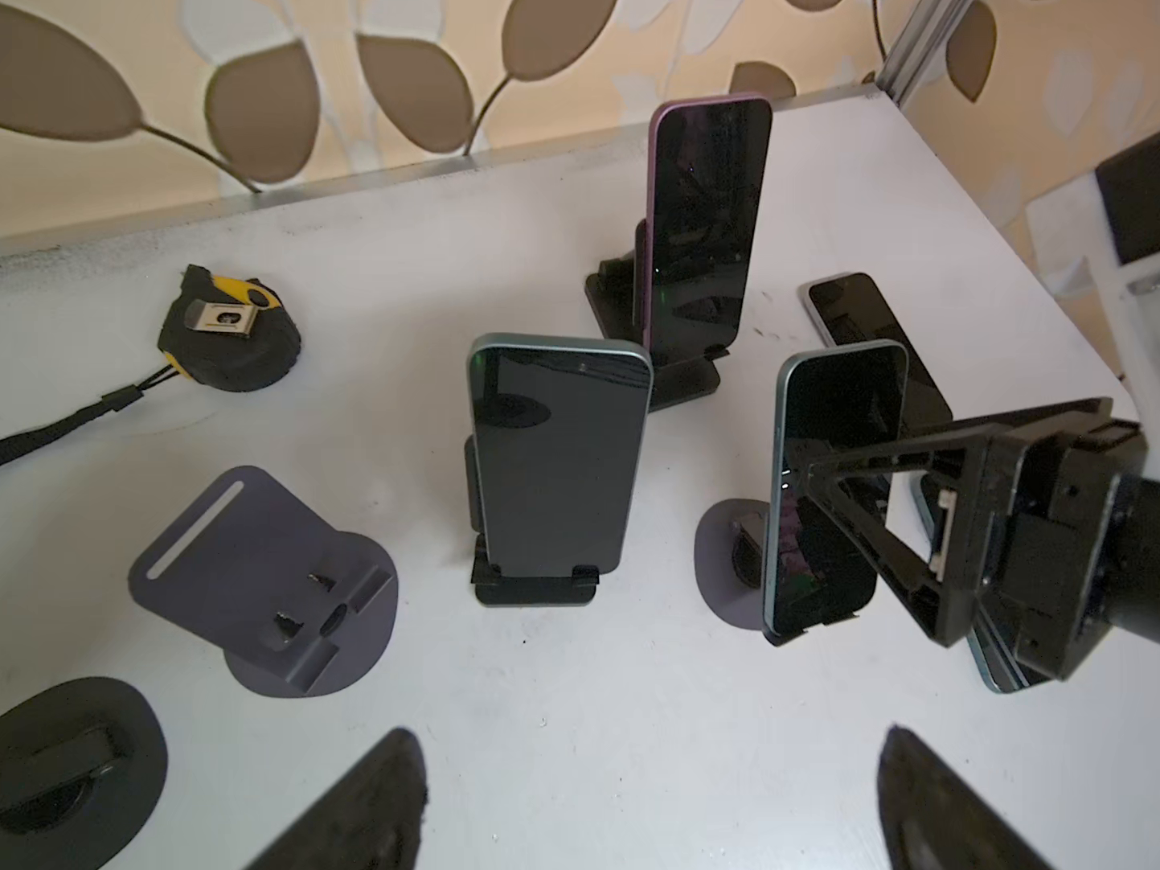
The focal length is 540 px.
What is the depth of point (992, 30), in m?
0.569
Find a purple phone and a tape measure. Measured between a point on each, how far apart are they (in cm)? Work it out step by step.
Purple phone: pixel (707, 223), depth ~ 30.8 cm
Tape measure: pixel (229, 332), depth ~ 31.0 cm
Gap across the image ~ 28.2 cm
Depth gap = 31.0 - 30.8 = 0.2 cm
Distance = sqrt(gap across the image**2 + depth gap**2) = sqrt(28.2**2 + 0.2**2) = 28.2 cm
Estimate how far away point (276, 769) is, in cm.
26.5
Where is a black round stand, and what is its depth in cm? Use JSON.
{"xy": [41, 775], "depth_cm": 22.5}
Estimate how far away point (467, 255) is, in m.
0.407
